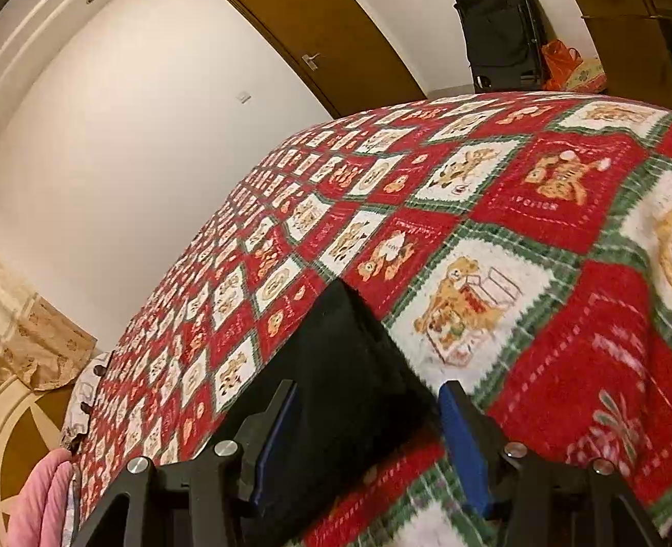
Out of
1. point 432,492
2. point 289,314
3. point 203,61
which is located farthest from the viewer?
point 203,61

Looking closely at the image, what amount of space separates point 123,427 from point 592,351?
825 mm

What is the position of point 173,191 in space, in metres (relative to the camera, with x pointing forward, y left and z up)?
(2.077, 1.217, 0.628)

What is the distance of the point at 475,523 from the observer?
69 millimetres

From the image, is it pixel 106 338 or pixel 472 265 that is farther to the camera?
pixel 106 338

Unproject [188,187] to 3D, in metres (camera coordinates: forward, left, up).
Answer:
(2.121, 1.106, 0.654)

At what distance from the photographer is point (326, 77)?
2.20 m

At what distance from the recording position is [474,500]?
58mm

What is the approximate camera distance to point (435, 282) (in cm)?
16.8

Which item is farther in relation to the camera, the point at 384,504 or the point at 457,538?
the point at 384,504

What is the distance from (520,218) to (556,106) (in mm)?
161

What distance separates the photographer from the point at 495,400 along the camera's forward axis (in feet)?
0.31

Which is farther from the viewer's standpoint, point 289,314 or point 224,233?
point 224,233

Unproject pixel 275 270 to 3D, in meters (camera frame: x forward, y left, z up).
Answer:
(0.452, 0.088, 0.004)

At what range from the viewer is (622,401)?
0.06 metres

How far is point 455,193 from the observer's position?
0.699 feet

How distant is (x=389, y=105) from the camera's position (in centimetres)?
247.0

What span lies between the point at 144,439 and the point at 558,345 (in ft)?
2.06

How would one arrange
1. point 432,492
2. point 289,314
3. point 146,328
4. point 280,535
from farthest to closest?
point 146,328, point 289,314, point 280,535, point 432,492

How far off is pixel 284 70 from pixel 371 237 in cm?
245.4

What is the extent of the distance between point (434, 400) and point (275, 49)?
2.68 metres

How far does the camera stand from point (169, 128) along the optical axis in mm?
1928

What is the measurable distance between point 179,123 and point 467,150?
2360 mm
